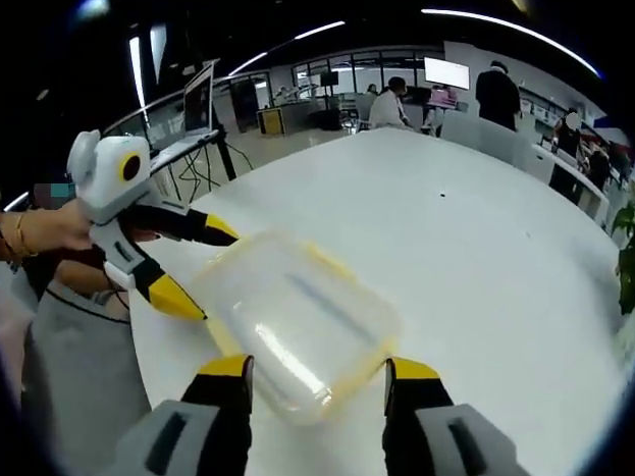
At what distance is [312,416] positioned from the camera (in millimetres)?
133

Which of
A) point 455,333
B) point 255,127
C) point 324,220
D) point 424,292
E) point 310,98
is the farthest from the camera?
point 255,127

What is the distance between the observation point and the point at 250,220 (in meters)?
0.387

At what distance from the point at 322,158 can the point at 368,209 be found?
32.1 centimetres

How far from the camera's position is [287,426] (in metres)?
0.130

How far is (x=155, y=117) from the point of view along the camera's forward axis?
3429 mm

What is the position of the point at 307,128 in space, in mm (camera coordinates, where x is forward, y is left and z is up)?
(4112, 209, 2309)

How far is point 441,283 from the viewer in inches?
9.09

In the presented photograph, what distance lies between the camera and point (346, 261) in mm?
279

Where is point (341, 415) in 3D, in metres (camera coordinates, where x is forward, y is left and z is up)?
(0.135, -0.021, -0.150)

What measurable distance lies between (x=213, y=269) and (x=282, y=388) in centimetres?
18.5

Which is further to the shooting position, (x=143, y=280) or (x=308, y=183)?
(x=308, y=183)

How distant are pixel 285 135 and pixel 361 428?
441.4cm

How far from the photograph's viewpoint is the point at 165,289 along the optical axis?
132mm

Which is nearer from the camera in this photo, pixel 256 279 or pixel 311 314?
pixel 311 314

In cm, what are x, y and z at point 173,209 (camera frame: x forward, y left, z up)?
(19.6, 15.7, 3.4)

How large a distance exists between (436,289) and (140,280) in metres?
0.302

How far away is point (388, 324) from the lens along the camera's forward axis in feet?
0.652

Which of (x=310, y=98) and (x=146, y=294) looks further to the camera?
(x=310, y=98)

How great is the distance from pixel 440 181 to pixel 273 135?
4322 millimetres

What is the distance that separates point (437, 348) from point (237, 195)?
0.494 m

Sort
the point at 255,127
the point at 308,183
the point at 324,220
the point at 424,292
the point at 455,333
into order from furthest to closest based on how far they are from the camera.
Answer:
the point at 255,127 > the point at 308,183 > the point at 324,220 > the point at 424,292 > the point at 455,333

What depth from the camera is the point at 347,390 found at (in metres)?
0.139
